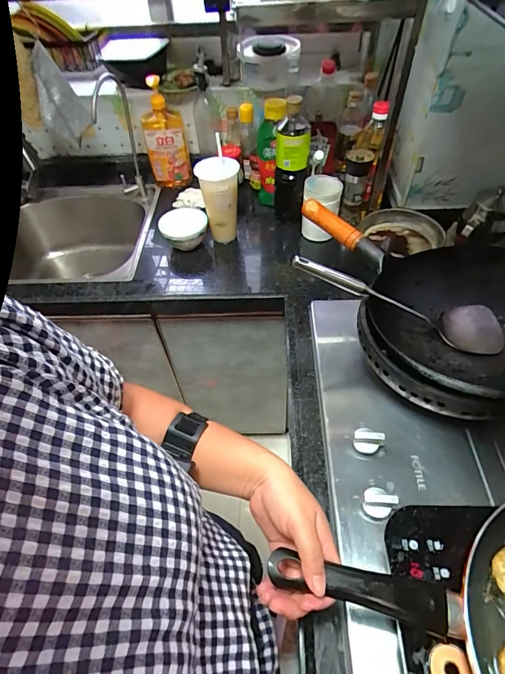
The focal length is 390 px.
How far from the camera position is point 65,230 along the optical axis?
3.858ft

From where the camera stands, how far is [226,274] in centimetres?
88.5

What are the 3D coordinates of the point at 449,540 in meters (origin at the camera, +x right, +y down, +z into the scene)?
(0.214, 0.221, 0.426)

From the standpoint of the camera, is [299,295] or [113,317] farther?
[113,317]

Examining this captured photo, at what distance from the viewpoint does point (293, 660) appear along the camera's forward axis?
42.04 inches

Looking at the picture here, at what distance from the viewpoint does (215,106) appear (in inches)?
40.45

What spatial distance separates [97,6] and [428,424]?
1.335 m

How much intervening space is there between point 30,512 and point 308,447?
473 millimetres

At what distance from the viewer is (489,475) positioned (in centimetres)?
55.5

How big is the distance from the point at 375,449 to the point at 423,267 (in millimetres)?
339

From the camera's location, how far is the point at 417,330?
64.8 centimetres

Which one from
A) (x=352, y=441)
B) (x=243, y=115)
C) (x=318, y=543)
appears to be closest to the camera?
(x=318, y=543)

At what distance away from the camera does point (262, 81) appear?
1.052m

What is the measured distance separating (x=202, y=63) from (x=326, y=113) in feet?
1.095

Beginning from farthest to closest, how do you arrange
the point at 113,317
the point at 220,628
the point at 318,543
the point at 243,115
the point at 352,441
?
the point at 243,115
the point at 113,317
the point at 352,441
the point at 318,543
the point at 220,628

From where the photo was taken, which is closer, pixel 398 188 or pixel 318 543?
pixel 318 543

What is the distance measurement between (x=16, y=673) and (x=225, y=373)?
953mm

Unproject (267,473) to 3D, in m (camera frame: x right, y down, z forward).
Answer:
(0.015, 0.136, 0.391)

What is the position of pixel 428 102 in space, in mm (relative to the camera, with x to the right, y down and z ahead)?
(340, -452, 755)

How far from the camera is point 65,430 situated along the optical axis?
233 mm

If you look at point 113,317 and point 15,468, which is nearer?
point 15,468

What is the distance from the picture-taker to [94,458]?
0.237 meters

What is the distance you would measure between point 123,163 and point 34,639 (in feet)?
4.002
